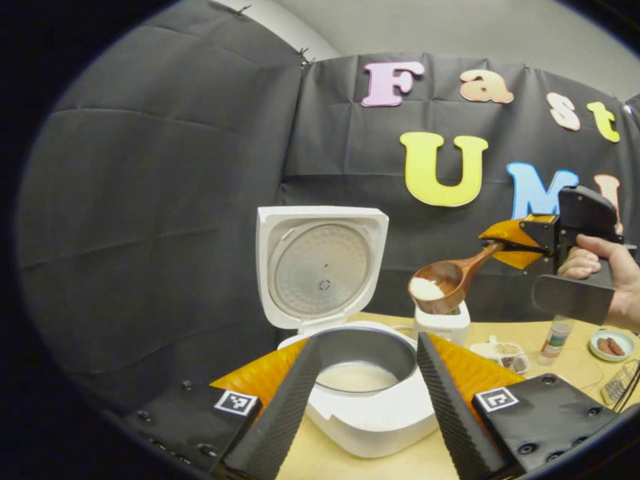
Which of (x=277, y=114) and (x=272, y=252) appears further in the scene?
(x=277, y=114)

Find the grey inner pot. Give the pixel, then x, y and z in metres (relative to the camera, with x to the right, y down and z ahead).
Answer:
[363, 352], at (0.086, 0.285, 0.467)

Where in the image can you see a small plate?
(611, 344)

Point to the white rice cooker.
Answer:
(370, 426)

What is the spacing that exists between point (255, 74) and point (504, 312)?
5.222 feet

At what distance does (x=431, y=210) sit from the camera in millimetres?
828

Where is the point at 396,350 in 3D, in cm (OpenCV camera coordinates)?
(14.6, 25.8, 41.7)

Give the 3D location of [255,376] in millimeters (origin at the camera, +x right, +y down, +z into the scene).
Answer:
(-36, 76, 97)

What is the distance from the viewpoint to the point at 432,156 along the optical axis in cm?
80.2

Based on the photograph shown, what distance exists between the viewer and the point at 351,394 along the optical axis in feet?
0.947

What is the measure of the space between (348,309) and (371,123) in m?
0.870

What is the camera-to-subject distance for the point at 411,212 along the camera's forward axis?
2.823 feet

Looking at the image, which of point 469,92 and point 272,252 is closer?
point 272,252

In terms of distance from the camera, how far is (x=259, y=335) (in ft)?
3.252

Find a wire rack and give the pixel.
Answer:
(618, 385)

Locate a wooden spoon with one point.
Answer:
(455,275)

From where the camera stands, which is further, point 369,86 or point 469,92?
point 369,86

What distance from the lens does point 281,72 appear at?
0.894 meters

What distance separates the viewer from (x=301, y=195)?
104.1cm

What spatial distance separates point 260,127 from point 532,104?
1.239 meters

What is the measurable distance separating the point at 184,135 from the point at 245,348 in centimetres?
97.6

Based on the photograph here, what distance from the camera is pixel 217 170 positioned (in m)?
0.775
